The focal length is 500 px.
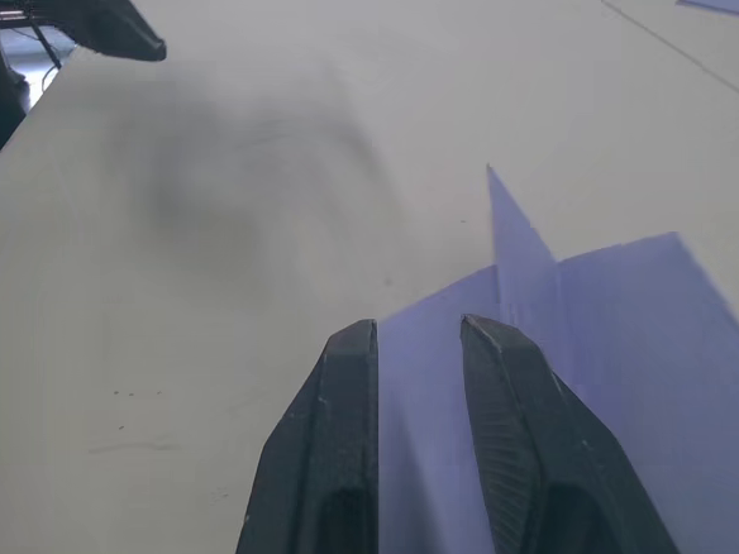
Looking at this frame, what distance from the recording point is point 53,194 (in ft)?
0.73

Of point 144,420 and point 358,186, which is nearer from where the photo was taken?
point 144,420

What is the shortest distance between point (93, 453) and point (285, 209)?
0.376 ft

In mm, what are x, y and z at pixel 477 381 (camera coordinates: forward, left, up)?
(85, -19, -18)

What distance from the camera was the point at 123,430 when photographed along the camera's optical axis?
0.15 m

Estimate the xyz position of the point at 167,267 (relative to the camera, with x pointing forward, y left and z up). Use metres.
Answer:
(0.192, 0.078, 0.004)

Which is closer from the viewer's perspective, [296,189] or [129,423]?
[129,423]

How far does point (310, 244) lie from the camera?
19.8 centimetres

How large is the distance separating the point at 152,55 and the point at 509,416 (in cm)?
21.0

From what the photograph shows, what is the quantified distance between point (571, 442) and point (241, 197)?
185mm

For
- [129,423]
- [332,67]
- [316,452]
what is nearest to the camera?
[316,452]

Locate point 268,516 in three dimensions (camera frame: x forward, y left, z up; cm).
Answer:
(5.8, 1.2, -2.8)

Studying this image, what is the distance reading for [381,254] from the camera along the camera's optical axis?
0.629 feet

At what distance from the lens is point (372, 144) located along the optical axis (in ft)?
0.80

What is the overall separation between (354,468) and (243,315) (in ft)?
0.40

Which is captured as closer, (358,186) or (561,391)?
(561,391)

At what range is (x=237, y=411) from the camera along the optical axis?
5.86 inches

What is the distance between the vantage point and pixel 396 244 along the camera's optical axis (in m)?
0.20

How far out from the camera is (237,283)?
18.6cm

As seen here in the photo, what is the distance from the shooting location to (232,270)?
191 millimetres

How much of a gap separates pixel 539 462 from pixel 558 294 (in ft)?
0.30

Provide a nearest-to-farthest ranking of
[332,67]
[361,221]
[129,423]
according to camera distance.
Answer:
[129,423]
[361,221]
[332,67]
